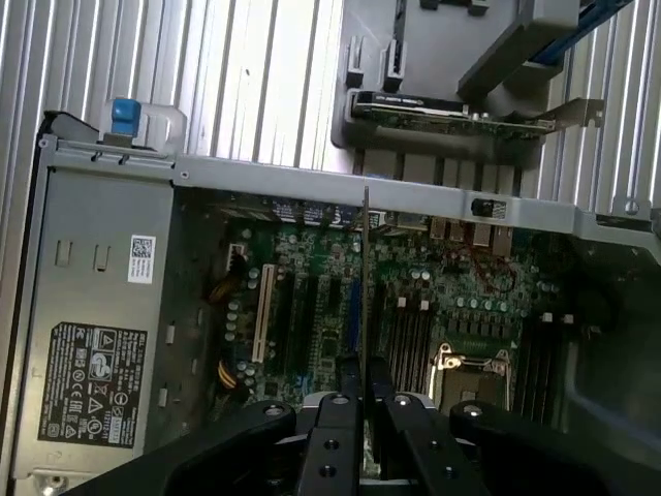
**Question:** Next: the spot at pixel column 591, row 176 or the spot at pixel column 415, row 119, which is closer to the camera?
Options: the spot at pixel column 415, row 119 | the spot at pixel column 591, row 176
**Answer:** the spot at pixel column 415, row 119

**Question:** In this picture, how far from the camera is the spot at pixel column 211, row 344?
Options: 349 millimetres | 706 millimetres
**Answer:** 349 millimetres

**Question:** Given the spot at pixel column 615, row 219 and the spot at pixel column 427, row 19, return the one farther from the camera.
Options: the spot at pixel column 615, row 219 | the spot at pixel column 427, row 19
**Answer:** the spot at pixel column 427, row 19

**Question:** i need the depth for the spot at pixel column 496, row 237
Options: 207 millimetres | 349 millimetres | 123 millimetres
**Answer:** 349 millimetres

